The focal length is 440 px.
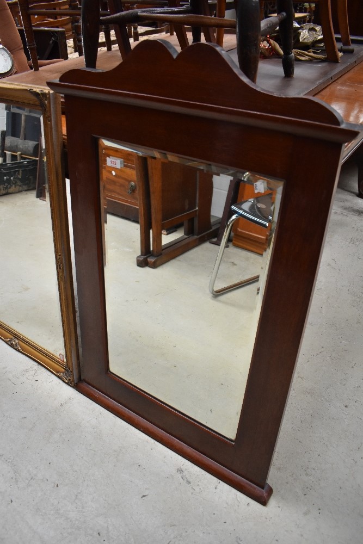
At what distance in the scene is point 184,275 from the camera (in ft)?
3.61

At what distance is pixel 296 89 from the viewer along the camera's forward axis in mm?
1336

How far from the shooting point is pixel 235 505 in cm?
107

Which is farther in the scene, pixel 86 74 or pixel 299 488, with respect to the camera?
pixel 299 488

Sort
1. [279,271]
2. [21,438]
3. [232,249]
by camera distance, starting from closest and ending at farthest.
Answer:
[279,271], [232,249], [21,438]

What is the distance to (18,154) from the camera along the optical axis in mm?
1197

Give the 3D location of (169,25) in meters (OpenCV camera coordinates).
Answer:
(-0.09, -1.76, 3.12)

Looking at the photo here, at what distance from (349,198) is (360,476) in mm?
2137

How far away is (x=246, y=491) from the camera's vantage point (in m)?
1.08

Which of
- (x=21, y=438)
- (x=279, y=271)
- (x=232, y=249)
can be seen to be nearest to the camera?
(x=279, y=271)

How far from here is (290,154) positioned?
2.37 feet

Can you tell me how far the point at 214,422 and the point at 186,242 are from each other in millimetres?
470

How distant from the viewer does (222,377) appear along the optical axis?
1079mm

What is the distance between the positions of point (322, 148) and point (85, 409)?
1.00 meters

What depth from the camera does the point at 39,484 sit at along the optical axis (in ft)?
3.56

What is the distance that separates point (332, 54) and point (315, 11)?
169cm

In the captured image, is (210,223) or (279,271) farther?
(210,223)

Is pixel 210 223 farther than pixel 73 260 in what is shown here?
No

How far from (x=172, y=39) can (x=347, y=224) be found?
1.56 m

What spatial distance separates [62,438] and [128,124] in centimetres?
85

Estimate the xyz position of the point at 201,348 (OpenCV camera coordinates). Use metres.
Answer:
(0.05, 0.20, 1.13)

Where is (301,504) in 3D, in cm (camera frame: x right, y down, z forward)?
(30, 57, 108)

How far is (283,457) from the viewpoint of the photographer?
47.2 inches
